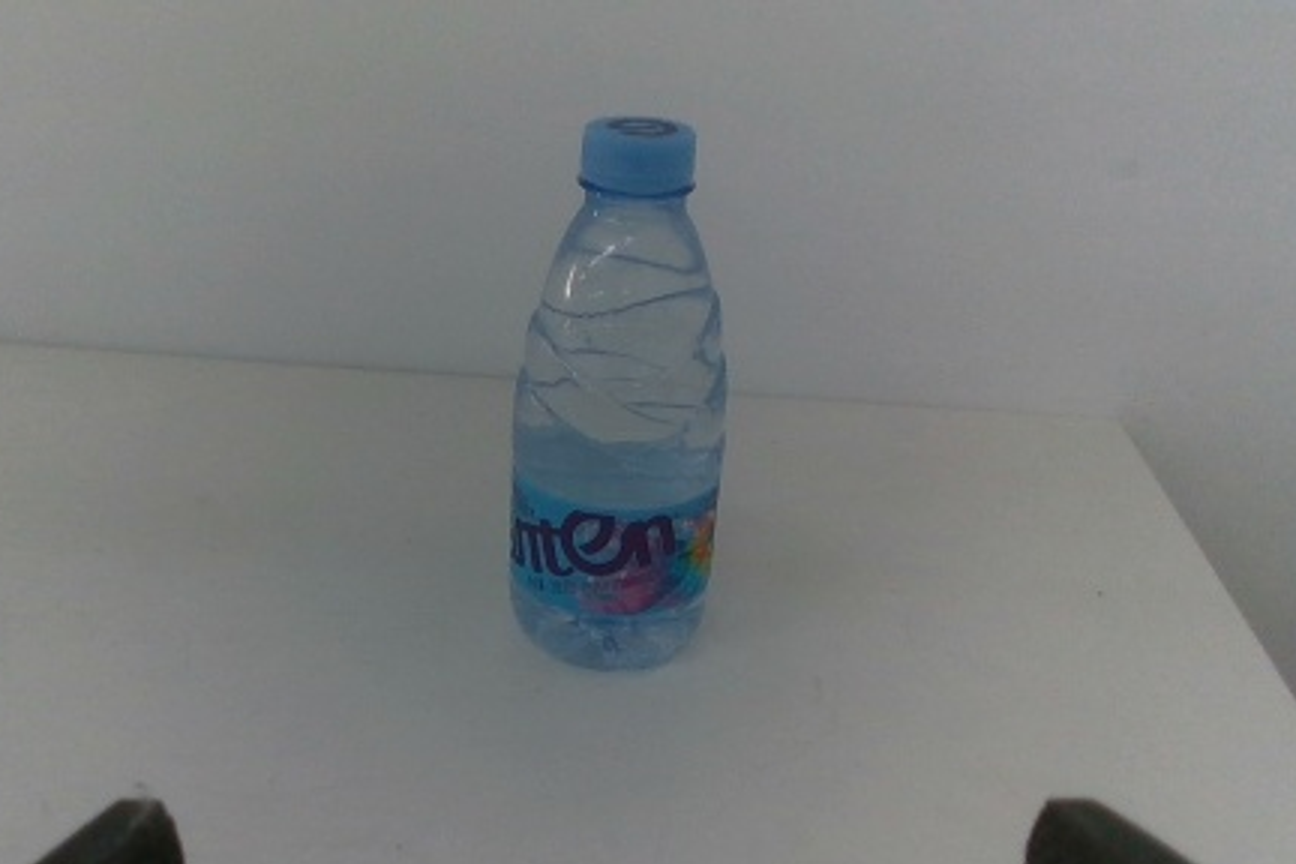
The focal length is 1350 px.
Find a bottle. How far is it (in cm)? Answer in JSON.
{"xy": [622, 376], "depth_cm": 39.0}
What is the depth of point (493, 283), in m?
0.619
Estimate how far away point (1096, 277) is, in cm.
59.4
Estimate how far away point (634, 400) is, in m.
0.392
